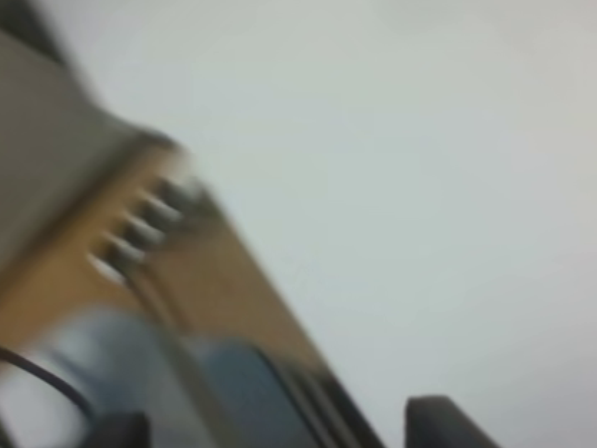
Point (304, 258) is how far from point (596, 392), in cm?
13.0 centimeters
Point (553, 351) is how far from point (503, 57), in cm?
12.6 centimeters
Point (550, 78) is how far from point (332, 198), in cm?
10.2 centimeters
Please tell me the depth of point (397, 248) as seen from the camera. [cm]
36.8 centimeters
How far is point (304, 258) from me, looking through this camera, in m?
0.386 meters
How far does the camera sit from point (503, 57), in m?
0.375 meters
